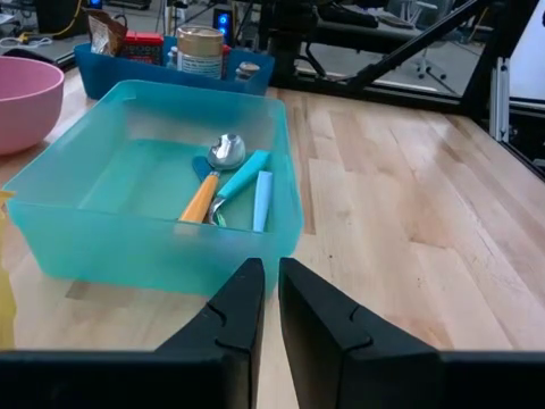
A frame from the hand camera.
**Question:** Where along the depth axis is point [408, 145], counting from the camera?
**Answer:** 55.2 centimetres

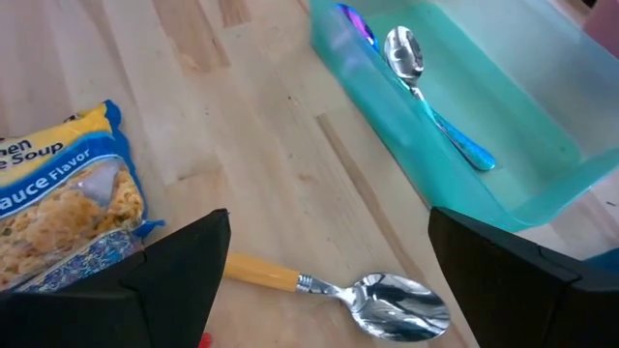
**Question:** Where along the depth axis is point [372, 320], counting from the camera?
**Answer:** 19.6 centimetres

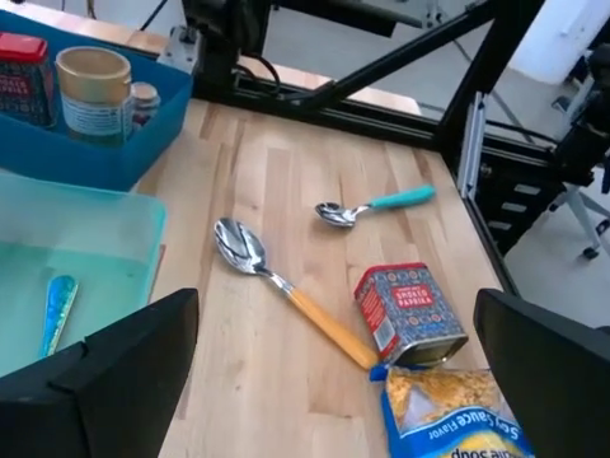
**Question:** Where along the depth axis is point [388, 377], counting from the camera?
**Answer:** 31.5 centimetres

